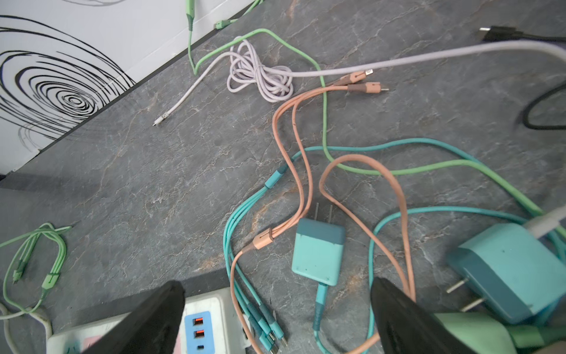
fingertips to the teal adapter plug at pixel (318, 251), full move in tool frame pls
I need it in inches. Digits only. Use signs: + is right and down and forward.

+1.5, +1.7, +2.4

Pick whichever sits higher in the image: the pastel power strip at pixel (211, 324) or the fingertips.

the fingertips

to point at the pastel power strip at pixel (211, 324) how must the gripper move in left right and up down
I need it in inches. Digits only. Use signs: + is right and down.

-2.4, +4.6

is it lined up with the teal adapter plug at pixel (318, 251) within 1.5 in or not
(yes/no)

no

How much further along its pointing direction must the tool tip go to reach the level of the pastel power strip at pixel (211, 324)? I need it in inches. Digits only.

1.9

